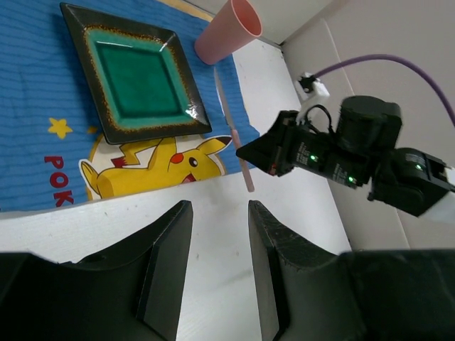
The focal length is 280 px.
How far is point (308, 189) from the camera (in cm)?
76.3
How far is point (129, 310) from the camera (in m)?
0.06
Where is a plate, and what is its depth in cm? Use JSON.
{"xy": [146, 95], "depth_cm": 44.4}
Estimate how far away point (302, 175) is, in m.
0.76
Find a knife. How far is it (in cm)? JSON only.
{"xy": [236, 138], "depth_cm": 54.2}
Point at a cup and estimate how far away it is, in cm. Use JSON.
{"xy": [236, 26], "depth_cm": 50.3}
